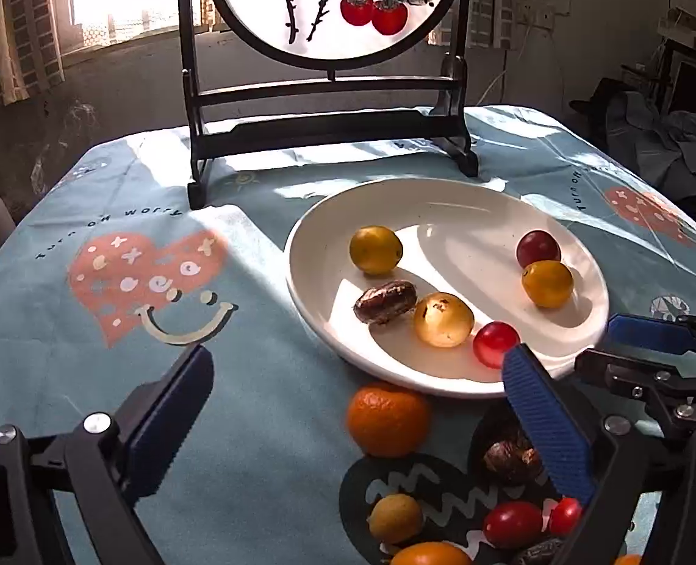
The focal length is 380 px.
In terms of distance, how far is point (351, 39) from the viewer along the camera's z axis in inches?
14.73

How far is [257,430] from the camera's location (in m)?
0.207

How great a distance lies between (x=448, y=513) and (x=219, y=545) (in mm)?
122

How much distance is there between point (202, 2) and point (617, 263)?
104.8 cm

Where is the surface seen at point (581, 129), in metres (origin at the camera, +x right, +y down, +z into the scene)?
(0.835, -0.523, 1.063)

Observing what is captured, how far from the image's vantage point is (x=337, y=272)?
0.299 metres

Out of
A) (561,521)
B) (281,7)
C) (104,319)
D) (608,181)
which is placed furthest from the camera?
(608,181)

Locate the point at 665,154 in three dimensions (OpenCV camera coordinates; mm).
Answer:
(919, -337, 741)

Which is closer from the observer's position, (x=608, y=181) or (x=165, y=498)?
(x=165, y=498)

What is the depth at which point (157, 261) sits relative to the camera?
0.309m

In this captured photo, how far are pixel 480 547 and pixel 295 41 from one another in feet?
1.637

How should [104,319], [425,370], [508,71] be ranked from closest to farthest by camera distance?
[425,370], [104,319], [508,71]

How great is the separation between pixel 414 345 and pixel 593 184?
37.9 cm

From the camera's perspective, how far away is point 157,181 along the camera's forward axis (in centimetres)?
42.9

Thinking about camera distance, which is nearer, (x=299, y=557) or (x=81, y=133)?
(x=299, y=557)

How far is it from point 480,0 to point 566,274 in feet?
2.904

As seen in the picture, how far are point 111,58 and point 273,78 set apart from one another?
19.46 inches

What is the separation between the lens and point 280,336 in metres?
0.262

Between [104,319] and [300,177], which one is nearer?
[104,319]

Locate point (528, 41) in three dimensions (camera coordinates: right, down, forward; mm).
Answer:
(605, -787, 949)

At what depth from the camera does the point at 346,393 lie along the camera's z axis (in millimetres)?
229

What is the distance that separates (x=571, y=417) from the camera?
0.243 ft

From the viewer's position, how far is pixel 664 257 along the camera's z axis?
30.5 cm
